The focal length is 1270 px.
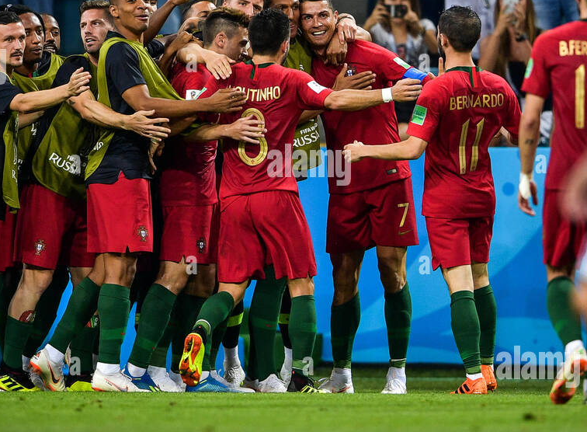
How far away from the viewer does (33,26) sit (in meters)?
8.48

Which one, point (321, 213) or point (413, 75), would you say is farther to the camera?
point (321, 213)

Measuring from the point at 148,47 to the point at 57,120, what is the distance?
870mm

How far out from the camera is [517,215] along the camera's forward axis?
10346 millimetres

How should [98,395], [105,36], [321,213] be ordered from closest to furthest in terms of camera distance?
1. [98,395]
2. [105,36]
3. [321,213]

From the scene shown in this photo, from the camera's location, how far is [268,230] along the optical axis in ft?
24.9

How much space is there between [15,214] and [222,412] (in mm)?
2662

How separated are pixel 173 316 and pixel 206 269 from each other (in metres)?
0.44

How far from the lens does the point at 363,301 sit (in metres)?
10.4

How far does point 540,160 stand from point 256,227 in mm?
3444

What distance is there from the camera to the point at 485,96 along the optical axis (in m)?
7.74

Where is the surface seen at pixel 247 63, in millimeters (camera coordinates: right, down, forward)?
(-294, -970, 8040)

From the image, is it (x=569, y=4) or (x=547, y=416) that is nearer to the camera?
(x=547, y=416)

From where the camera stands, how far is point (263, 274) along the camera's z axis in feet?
25.3

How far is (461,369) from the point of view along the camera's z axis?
1097cm

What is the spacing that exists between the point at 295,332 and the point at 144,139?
59.9 inches

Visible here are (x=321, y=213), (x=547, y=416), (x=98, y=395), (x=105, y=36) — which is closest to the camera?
(x=547, y=416)

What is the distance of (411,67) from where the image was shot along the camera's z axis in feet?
26.8

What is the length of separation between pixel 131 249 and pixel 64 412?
1.69 metres

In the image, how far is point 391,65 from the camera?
8.39 m

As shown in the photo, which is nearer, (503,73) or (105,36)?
(105,36)

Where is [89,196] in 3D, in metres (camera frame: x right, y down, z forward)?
(-1.25, -0.12, 7.79)

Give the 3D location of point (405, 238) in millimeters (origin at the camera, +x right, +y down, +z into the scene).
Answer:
(731, 149, 8236)
